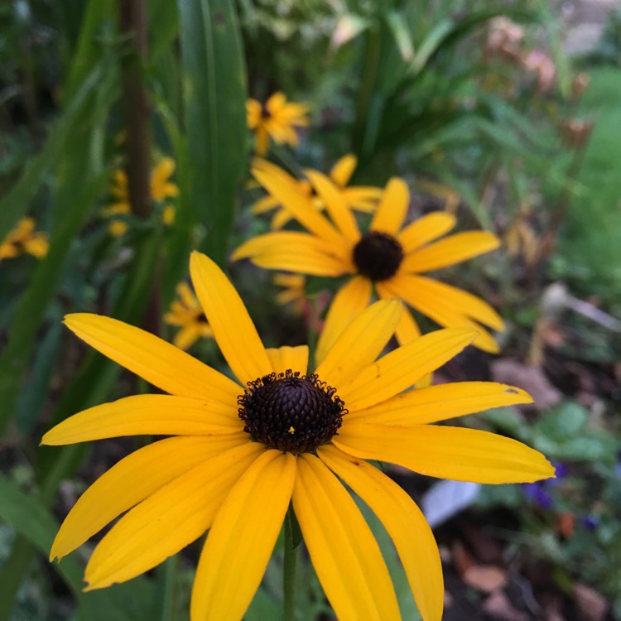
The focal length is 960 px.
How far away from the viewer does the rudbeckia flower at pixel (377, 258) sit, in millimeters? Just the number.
233

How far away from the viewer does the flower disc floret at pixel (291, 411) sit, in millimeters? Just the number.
163

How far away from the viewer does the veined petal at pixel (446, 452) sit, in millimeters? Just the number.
156

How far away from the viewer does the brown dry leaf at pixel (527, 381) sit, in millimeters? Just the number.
413

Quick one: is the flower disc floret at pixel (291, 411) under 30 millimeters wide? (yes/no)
Yes

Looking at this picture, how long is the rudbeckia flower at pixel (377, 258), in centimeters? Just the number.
7.1

